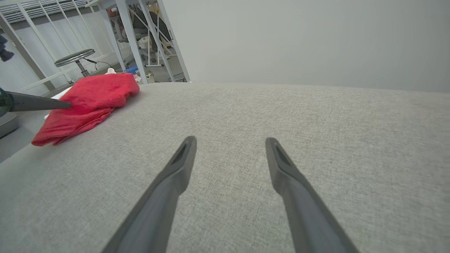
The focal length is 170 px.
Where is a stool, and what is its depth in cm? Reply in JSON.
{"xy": [78, 55], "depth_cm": 135.8}
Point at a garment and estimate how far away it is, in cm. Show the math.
Location: (99, 94)
Endpoints: (68, 90), (94, 126)
Apparent span = sqrt((94 - 68)**2 + (126 - 90)**2) = 44 px
Actual span ~ 8.1 cm
Depth = focal length * actual span / apparent span = 170 * 8.1 / 44 = 31.3 cm
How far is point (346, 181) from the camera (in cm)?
12.8
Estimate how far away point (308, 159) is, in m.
0.151
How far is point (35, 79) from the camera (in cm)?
203.4
